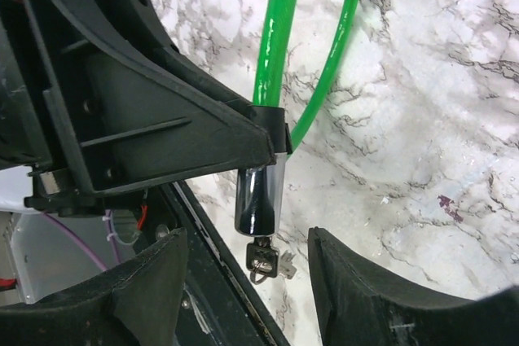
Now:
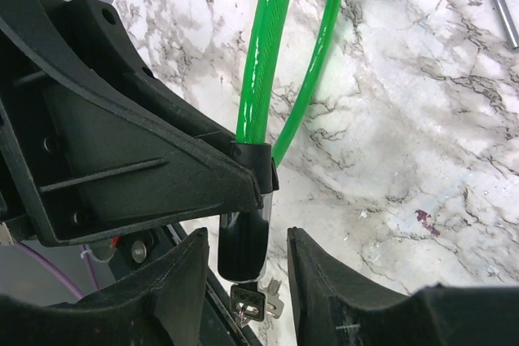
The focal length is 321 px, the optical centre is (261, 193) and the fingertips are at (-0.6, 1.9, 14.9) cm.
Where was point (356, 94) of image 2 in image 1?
[381, 81]
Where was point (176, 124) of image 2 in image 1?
[199, 89]
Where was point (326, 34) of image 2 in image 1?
[347, 20]
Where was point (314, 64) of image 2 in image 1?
[335, 50]
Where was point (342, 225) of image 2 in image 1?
[363, 210]
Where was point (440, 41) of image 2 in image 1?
[469, 27]
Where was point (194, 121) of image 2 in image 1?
[216, 91]
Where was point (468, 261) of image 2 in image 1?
[491, 248]
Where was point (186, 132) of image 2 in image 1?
[208, 95]
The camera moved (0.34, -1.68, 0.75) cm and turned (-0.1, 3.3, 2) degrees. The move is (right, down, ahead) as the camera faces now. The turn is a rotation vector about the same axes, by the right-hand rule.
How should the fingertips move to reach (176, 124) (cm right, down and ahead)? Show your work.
Match in image 1: (199, 89)
Lens distortion: small
With the camera's turn undone = (199, 89) rotated by (0.1, -3.3, -2) degrees = (176, 90)
Shift in y = 90 − 124 = -34 px
Pixels from centre = 90 − 193 = -103 px
Depth = (focal length × move down − pixels from centre × move ahead) ÷ shift = (321 × (-1.68) − (-103) × 0.75) ÷ (-34) = (-539.28 − (-77.25)) ÷ (-34) = -462.03 ÷ (-34) = 13.6 cm
Right of the camera = (x − centre x) × depth ÷ focal length = (176 − 261) × 13.6 ÷ 321 = -3.6 cm
Down from the camera = (y − centre y) × depth ÷ focal length = (124 − 193) × 13.6 ÷ 321 = -2.9 cm
From the fingertips = (right, down, depth) − fingertips = (-3.6, -2.9, 13.6) − (-0.6, 1.9, 14.9) = (-3.0, -4.8, -1.3) cm
Between the fingers? no
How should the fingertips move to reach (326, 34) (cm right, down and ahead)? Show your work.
Match in image 1: (347, 20)
Lens distortion: too large to triangulate
Depth ≈ 29.0 cm
Right of the camera = (x − centre x) × depth ÷ focal length = (326 − 261) × 29.0 ÷ 321 = 5.9 cm
Down from the camera = (y − centre y) × depth ÷ focal length = (34 − 193) × 29.0 ÷ 321 = -14.4 cm
From the fingertips = (right, down, depth) − fingertips = (5.9, -14.4, 29.0) − (-0.6, 1.9, 14.9) = (6.5, -16.3, 14.1) cm
Between the fingers? no
